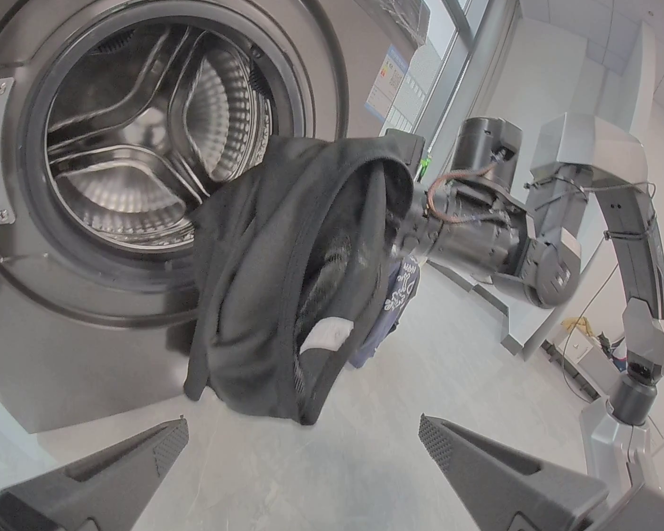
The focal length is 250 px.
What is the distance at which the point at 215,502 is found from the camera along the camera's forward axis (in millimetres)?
267

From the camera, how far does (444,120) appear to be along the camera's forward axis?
1.805m

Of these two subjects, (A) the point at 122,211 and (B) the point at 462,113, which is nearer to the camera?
(A) the point at 122,211

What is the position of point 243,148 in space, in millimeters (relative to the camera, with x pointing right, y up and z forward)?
(-210, 294, 559)

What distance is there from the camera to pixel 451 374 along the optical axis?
0.930m

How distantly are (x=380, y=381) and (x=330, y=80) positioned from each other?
76.4 cm

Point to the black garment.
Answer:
(291, 285)

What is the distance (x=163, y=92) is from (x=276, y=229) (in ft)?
1.469

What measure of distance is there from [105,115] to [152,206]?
21.8cm

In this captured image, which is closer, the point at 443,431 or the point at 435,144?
the point at 443,431

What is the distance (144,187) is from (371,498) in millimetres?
826

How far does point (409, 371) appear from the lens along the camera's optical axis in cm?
83.3

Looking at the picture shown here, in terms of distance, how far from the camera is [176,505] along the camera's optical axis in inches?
9.07

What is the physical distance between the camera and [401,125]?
1.728m

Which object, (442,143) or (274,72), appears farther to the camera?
(442,143)

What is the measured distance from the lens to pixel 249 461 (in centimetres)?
36.2

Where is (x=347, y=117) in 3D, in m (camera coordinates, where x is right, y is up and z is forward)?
(0.026, 0.214, 0.333)

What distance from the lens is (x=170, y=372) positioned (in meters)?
0.350
